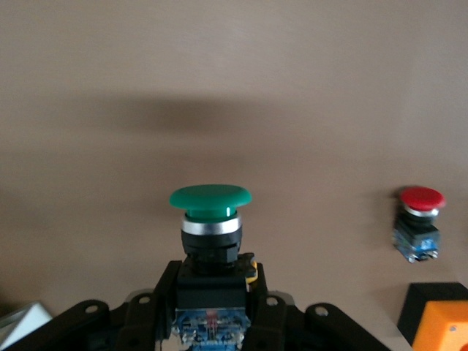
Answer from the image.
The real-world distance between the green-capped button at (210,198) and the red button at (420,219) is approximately 257 mm.
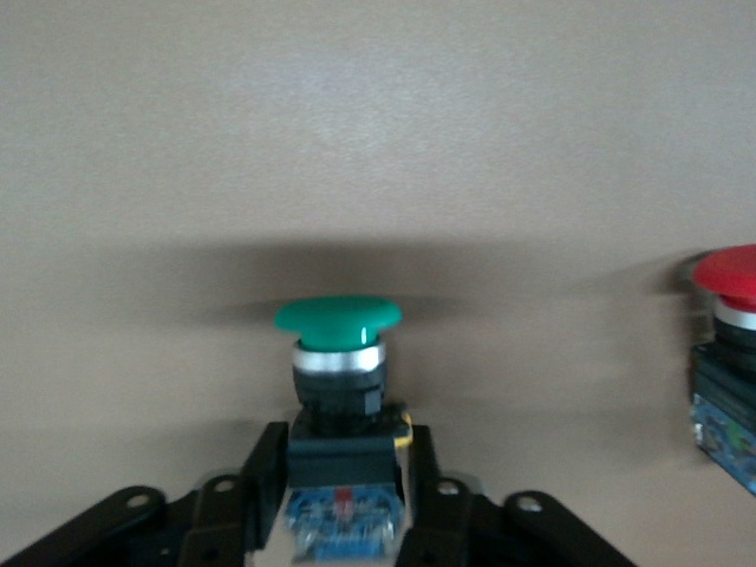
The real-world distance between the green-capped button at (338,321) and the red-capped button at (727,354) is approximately 125 mm.
